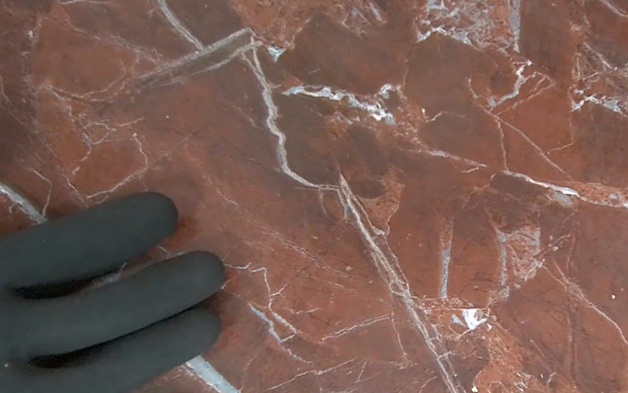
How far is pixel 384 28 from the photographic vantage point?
0.25 m

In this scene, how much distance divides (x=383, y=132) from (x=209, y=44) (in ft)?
0.30

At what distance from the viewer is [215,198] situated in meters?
0.23

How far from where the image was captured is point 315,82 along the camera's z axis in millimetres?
242

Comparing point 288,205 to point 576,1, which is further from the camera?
point 576,1

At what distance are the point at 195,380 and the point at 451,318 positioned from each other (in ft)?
0.40

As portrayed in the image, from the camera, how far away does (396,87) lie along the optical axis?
24.1 cm

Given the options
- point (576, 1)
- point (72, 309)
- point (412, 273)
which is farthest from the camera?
point (576, 1)

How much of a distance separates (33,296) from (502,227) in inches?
8.23

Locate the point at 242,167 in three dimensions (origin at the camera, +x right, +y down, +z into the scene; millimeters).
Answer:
(-32, -11, 233)

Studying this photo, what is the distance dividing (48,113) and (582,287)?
10.48 inches

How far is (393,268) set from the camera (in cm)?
21.9

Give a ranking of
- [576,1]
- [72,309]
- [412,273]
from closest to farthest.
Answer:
[72,309] < [412,273] < [576,1]

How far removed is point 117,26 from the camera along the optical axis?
25.0cm

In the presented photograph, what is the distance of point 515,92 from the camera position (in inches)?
9.43

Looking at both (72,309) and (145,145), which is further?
(145,145)

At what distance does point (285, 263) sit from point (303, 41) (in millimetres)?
104

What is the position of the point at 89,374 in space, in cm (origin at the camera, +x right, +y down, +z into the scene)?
(-8.6, 6.7, 18.9)

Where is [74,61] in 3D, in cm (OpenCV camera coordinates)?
(-10.6, -5.5, 24.7)

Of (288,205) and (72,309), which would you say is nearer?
(72,309)

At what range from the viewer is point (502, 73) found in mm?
242

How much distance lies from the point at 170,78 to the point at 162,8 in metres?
0.03

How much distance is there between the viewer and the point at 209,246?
224mm
